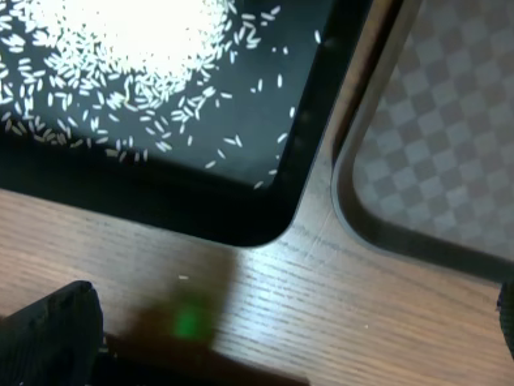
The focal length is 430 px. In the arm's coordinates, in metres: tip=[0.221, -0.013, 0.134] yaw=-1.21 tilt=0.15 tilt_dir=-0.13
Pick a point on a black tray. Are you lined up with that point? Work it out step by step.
Black tray: pixel (183, 197)
Where the gripper would land: (277, 131)
Gap right in the picture ≈ -0.052 m
Gap up in the picture ≈ -0.036 m
Picture right, in the arm's axes = (cos(yaw), sin(yaw)) = (cos(-1.21), sin(-1.21)) = (0.353, -0.936)
Picture up, in the arm's axes = (-sin(yaw), cos(yaw)) = (0.936, 0.353)
Move = gap right · picture right + gap up · picture up = -0.052 · (0.353, -0.936) + (-0.036) · (0.936, 0.353) = (-0.052, 0.036) m
New position = tip + move = (0.221, -0.013) + (-0.052, 0.036) = (0.169, 0.023) m
Distance to move = √((-0.052)² + 0.036²) = 0.063 m
Lined up (within 0.02 m)? 0.063 ≥ 0.02, so no
